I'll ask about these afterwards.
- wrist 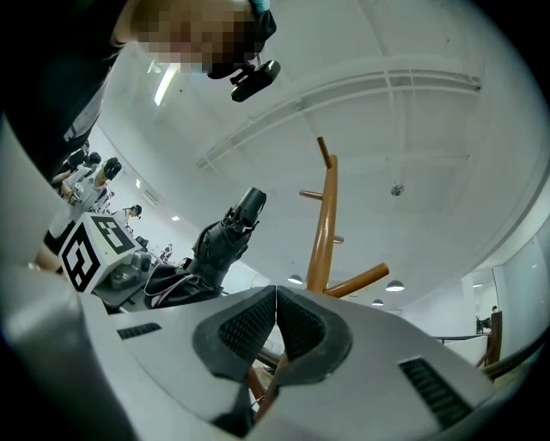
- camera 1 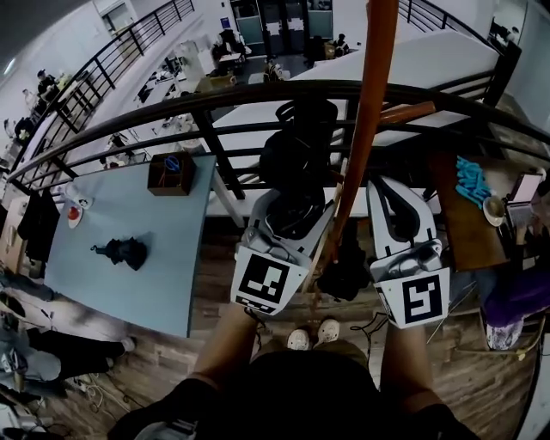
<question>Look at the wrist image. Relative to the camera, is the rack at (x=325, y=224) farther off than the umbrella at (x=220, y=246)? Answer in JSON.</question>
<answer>{"value": true}</answer>
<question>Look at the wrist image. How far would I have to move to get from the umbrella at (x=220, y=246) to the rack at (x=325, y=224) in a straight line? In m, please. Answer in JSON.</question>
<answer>{"value_m": 0.17}</answer>
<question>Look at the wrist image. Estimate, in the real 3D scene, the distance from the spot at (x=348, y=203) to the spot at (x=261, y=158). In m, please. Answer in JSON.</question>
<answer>{"value_m": 2.20}</answer>
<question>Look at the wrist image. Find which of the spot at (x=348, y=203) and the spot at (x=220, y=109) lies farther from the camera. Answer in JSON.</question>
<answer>{"value": "spot at (x=348, y=203)"}</answer>
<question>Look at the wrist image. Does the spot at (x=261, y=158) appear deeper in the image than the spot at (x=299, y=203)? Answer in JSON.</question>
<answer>{"value": false}</answer>
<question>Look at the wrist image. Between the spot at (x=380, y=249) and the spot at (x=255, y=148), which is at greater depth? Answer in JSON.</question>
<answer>{"value": "spot at (x=380, y=249)"}</answer>
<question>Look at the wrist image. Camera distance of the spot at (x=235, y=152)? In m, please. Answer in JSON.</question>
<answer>{"value_m": 2.70}</answer>
